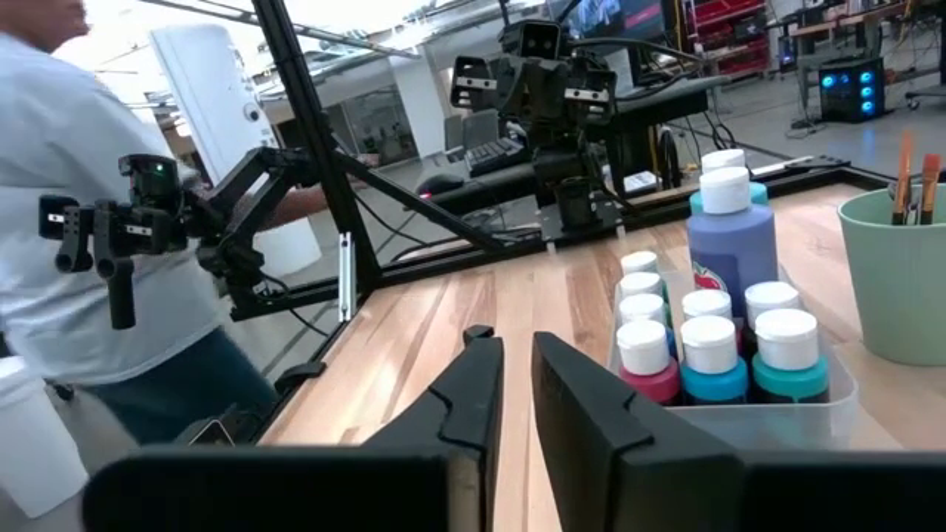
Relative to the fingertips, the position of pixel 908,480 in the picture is lower.
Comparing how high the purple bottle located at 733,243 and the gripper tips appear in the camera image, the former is higher.
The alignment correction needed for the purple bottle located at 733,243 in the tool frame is 14.6 centimeters to the right and 3.1 centimeters down.
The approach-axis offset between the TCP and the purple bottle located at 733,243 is 17.7 centimeters.
